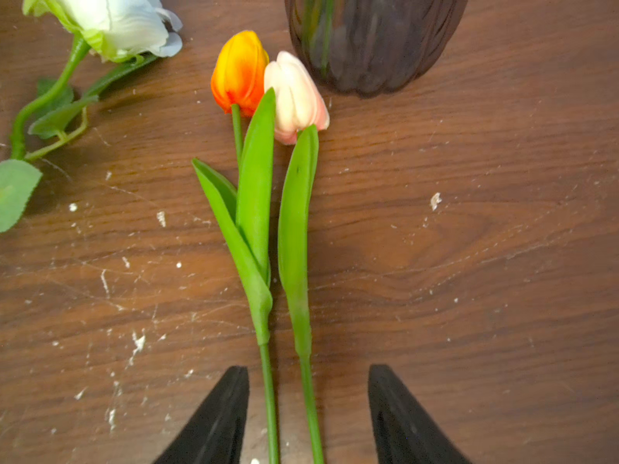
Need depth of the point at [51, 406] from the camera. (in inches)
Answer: 5.4 in.
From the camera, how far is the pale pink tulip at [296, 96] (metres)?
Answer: 0.149 m.
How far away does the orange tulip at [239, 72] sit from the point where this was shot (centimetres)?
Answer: 15.8 cm.
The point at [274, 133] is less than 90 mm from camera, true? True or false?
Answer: False.
